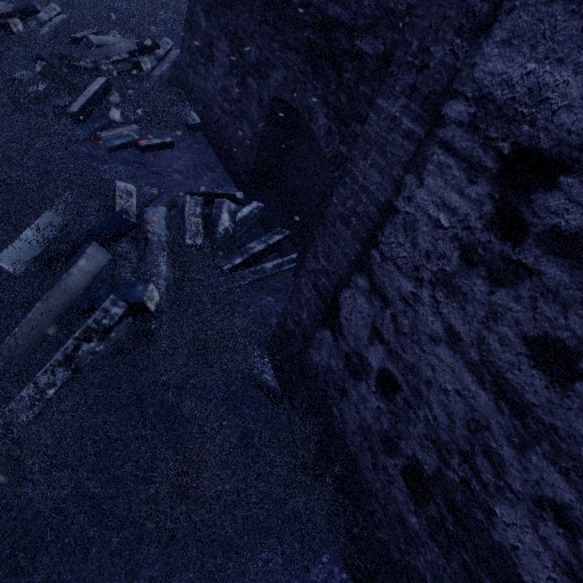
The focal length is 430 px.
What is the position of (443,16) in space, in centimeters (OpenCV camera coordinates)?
(66, -120, 182)

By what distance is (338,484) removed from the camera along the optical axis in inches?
109

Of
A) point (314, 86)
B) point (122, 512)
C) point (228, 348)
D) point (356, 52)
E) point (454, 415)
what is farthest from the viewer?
point (314, 86)

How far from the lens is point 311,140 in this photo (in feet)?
15.6

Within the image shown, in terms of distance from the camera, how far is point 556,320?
1535 millimetres

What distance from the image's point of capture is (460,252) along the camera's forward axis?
1.85 metres

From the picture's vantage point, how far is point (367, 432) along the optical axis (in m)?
2.49

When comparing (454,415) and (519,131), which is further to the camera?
(454,415)

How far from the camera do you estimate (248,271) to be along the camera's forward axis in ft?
14.0

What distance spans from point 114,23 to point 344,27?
6453 mm

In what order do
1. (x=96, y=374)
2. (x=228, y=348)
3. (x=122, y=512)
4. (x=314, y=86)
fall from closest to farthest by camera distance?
(x=122, y=512)
(x=96, y=374)
(x=228, y=348)
(x=314, y=86)

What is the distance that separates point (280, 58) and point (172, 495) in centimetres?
413

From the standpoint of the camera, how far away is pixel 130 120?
5.87m

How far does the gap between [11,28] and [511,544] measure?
27.2ft

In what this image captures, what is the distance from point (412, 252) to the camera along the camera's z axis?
2.08 metres

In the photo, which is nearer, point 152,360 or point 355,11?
point 152,360

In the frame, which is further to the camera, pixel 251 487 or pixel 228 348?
pixel 228 348

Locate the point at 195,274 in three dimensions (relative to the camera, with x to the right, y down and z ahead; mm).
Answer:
(-856, -162, 3746)

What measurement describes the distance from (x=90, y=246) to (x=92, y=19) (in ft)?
23.2

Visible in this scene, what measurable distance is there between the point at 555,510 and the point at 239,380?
2.01 m

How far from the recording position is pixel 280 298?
14.3ft

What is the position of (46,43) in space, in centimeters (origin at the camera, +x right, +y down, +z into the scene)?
(-381, -386, 628)

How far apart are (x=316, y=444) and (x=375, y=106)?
2.17 m
